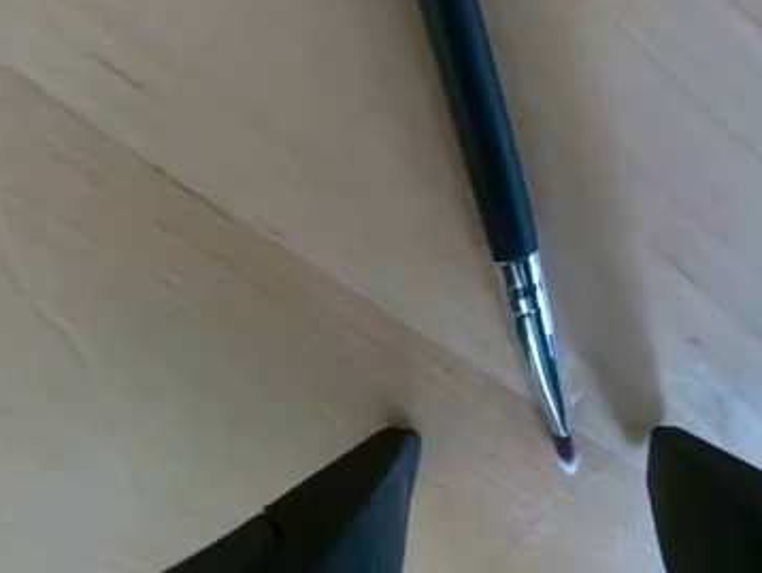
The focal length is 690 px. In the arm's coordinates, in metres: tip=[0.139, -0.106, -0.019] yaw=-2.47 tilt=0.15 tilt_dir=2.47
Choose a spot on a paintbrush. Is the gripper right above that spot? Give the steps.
Paintbrush: pixel (494, 182)
Where the gripper would land: (536, 455)
Offset right in the image ≈ -0.007 m
Offset up in the image ≈ 0.045 m
Image right, in the arm's axes = (cos(yaw), sin(yaw)) = (cos(-2.47), sin(-2.47)) = (-0.783, -0.622)
Image up, in the arm's axes = (-sin(yaw), cos(yaw)) = (0.622, -0.783)
Move = offset right × image right + offset up × image up = -0.007 × (-0.783, -0.622) + 0.045 × (0.622, -0.783) = (0.033, -0.031) m
New position = tip + move = (0.139, -0.106) + (0.033, -0.031) = (0.172, -0.137) m
Length of the move = √(0.033² + (-0.031)²) = 0.045 m
Lined up (within 0.02 m)? 0.045 ≥ 0.02, so no
